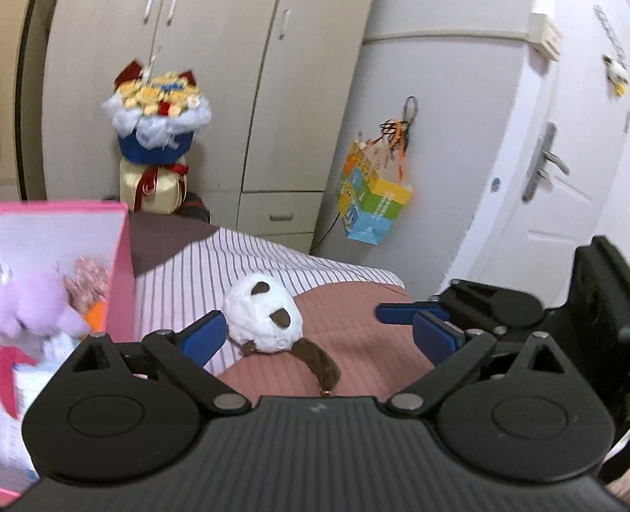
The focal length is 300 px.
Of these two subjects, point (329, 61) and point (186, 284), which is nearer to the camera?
point (186, 284)

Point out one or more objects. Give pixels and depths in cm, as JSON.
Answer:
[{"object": "paper bag", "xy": [372, 196], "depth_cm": 73.9}, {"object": "door", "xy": [564, 135], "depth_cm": 56.1}]

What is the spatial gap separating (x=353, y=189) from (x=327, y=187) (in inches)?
14.78

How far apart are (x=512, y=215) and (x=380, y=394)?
2.018 feet

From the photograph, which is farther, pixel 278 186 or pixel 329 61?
pixel 278 186

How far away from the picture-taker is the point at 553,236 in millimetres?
792

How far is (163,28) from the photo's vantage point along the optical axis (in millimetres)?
585

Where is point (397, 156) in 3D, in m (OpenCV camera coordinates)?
(0.224, -0.271, 0.773)

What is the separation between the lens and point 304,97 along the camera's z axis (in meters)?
0.917

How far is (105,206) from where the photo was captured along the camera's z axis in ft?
0.833

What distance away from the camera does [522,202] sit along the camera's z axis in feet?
2.079

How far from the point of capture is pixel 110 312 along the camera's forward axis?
0.165 meters

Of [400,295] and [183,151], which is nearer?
[400,295]

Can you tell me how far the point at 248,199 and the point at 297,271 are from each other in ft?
2.235

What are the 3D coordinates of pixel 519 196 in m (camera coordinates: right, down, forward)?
(0.513, -0.143, 0.619)

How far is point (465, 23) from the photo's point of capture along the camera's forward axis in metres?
0.522

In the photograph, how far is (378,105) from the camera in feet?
2.922

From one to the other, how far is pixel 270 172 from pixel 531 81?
859 millimetres
